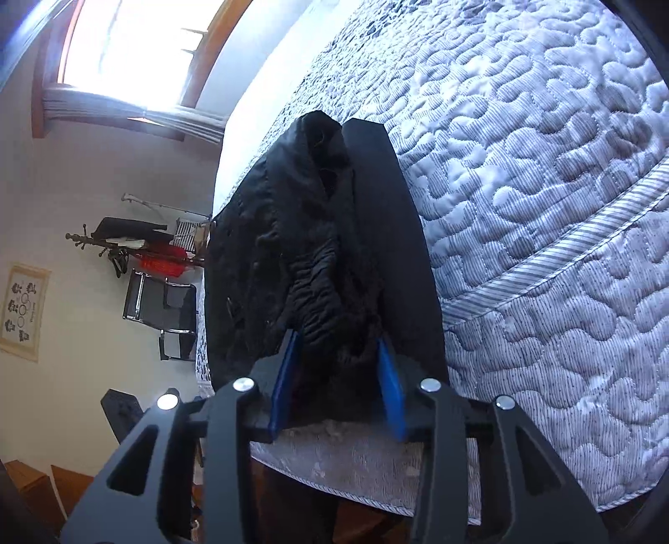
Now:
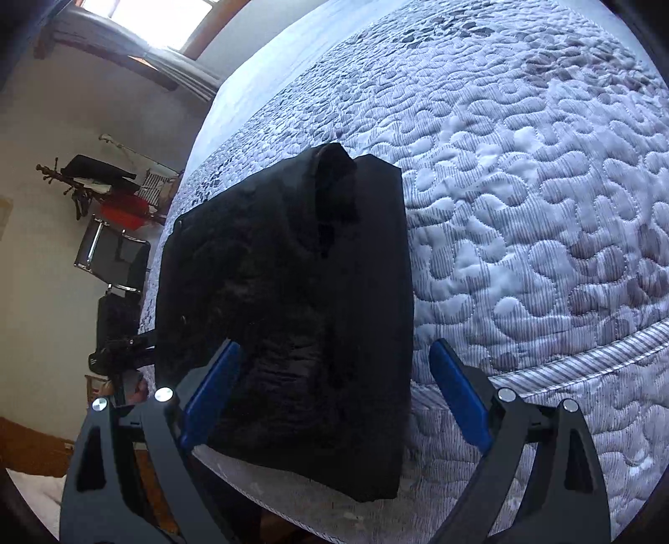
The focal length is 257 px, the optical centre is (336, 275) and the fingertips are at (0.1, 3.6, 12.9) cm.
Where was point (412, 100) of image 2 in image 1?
[384, 75]
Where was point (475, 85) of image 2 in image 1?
[428, 45]
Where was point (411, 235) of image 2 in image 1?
[408, 174]
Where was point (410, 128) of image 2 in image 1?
[387, 97]
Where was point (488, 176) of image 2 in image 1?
[453, 104]
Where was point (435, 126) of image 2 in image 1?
[405, 87]
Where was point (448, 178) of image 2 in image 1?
[423, 119]
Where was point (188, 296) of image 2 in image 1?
[228, 278]
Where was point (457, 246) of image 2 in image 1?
[446, 166]
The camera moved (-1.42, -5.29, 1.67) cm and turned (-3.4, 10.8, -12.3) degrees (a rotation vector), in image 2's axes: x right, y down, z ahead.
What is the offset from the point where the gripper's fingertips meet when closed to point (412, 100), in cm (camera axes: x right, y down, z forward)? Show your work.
In image 1: (384, 75)
Lens distortion: too large to triangulate
Depth by eye ≈ 20.2 cm
Right of the camera ≈ 7.5 cm
Down from the camera ≈ -17.2 cm
Offset = (right, down, depth) - fingertips = (7.5, -17.2, 20.2) - (0.1, 3.6, 12.9) = (7.4, -20.8, 7.3) cm
Between the fingers? no
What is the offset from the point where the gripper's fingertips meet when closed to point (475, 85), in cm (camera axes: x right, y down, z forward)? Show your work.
In image 1: (428, 45)
Lens distortion: too large to triangulate
Depth by eye ≈ 15.7 cm
Right of the camera ≈ 12.4 cm
Down from the camera ≈ -16.9 cm
Offset = (right, down, depth) - fingertips = (12.4, -16.9, 15.7) - (0.1, 3.6, 12.9) = (12.3, -20.5, 2.8) cm
Between the fingers? no
